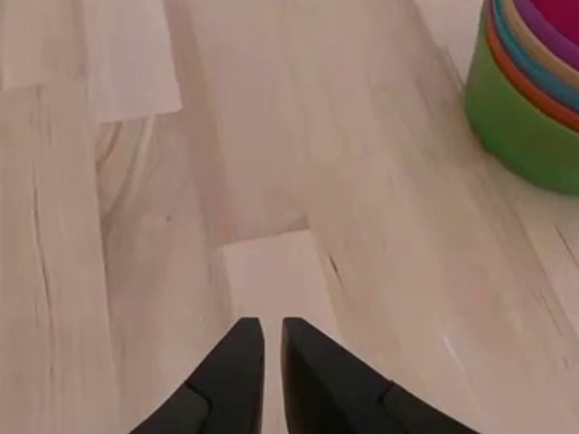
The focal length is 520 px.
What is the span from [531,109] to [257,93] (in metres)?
0.125

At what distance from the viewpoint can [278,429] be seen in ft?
0.625

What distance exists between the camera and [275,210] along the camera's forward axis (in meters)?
0.236

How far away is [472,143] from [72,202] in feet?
0.627

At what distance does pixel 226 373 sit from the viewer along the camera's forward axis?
0.076 m

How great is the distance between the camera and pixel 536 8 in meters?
0.201

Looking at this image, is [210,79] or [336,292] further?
[210,79]

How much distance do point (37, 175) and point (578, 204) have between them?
249 millimetres

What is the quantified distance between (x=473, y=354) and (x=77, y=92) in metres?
0.225

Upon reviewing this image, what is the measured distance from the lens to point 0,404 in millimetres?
186

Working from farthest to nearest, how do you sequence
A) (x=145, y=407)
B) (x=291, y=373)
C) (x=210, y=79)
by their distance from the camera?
(x=210, y=79)
(x=145, y=407)
(x=291, y=373)

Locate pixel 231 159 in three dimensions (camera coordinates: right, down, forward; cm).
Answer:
(-2.8, -2.7, 24.9)

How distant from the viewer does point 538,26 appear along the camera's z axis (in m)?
0.201

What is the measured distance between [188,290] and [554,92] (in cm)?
15.9

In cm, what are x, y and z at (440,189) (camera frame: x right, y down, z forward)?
(6.8, -1.2, 24.8)

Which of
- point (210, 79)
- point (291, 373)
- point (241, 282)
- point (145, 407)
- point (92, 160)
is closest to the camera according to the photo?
point (291, 373)

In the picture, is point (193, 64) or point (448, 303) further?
point (193, 64)

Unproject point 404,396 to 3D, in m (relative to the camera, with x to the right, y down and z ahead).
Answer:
(0.015, 0.024, 0.071)

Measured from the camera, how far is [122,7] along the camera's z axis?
0.296 metres

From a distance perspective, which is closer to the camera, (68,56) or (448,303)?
(448,303)

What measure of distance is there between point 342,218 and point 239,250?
0.048 metres

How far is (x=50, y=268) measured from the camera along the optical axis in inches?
8.47

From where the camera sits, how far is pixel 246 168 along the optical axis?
0.809 ft
